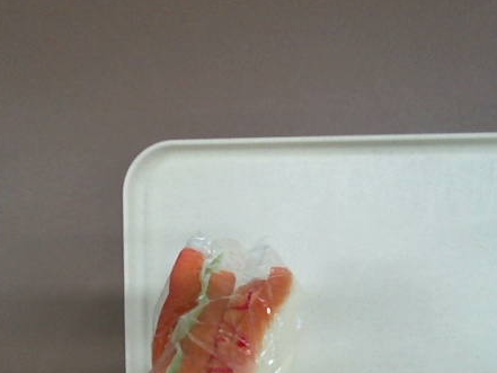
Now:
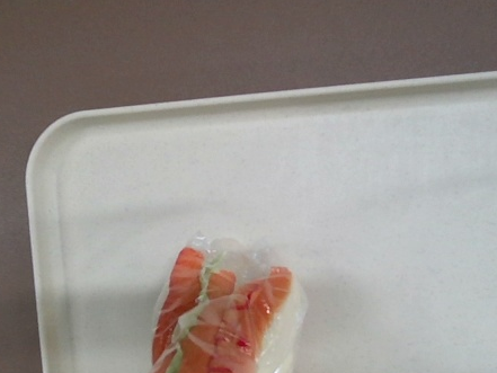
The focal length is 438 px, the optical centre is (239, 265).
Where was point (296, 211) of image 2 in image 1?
[330, 227]
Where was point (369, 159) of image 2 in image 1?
[389, 191]
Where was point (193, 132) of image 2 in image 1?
[254, 161]
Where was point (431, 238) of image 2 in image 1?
[432, 254]
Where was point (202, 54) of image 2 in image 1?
[265, 102]
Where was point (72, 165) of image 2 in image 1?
[158, 180]
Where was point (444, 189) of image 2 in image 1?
[445, 218]
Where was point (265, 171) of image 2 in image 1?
[308, 195]
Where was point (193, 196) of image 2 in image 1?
[251, 210]
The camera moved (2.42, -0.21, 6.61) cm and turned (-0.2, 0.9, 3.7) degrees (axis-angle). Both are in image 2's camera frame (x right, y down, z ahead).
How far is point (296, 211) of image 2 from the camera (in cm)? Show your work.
Same point in image 1: (330, 227)
Lens distortion: small
With the camera's turn undone = (330, 227) rotated by (0.2, -0.9, -3.7) degrees = (320, 220)
Shift in x = 320 − 296 = 24 px
Pixels from centre = 320 − 239 = 81 px
Depth = (focal length × move right − pixels from centre × move ahead) / shift = (438 × 2.42 − 81 × 6.61) / 24 = (1059.96 − 535.41) / 24 = 524.55 / 24 = 21.9 cm
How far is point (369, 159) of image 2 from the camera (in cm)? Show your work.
Same point in image 1: (389, 191)
Lens distortion: small
With the camera's turn undone = (389, 191) rotated by (0.2, -0.9, -3.7) degrees = (376, 181)
Shift in y = 181 − 159 = 22 px
Pixels from centre = 181 − 265 = -84 px
Depth = (focal length × move down − pixels from centre × move ahead) / shift = (438 × (-0.21) − (-84) × 6.61) / 22 = (-91.98 − (-555.24)) / 22 = 463.26 / 22 = 21.1 cm
